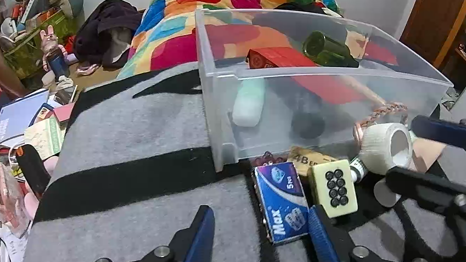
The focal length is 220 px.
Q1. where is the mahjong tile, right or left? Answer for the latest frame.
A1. right

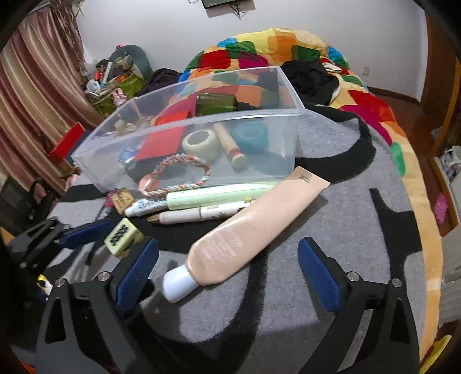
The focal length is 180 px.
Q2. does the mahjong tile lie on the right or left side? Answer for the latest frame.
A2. left

